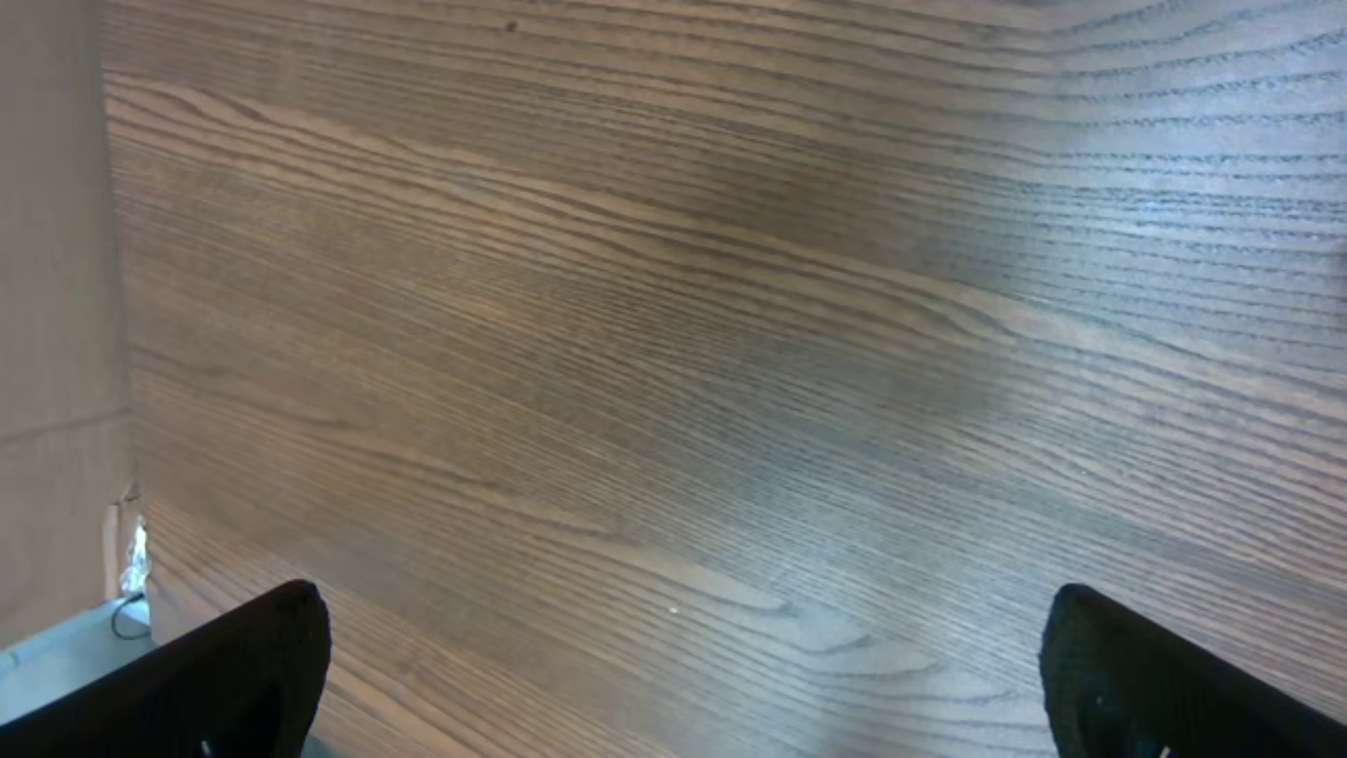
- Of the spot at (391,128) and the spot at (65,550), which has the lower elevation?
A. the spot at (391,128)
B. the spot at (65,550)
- A. the spot at (391,128)
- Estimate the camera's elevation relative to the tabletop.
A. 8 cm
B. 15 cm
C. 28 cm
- C. 28 cm
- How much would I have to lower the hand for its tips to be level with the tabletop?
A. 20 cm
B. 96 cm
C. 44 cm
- A. 20 cm
